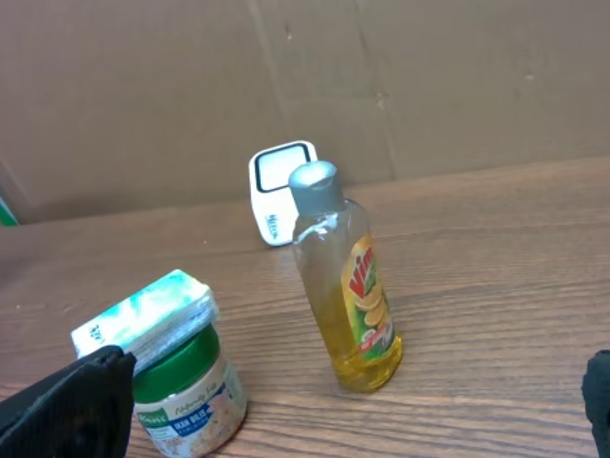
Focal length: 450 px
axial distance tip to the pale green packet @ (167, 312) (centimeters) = 14.8
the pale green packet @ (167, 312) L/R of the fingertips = left
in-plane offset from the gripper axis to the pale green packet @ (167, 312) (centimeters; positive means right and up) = [-12.4, -10.0]
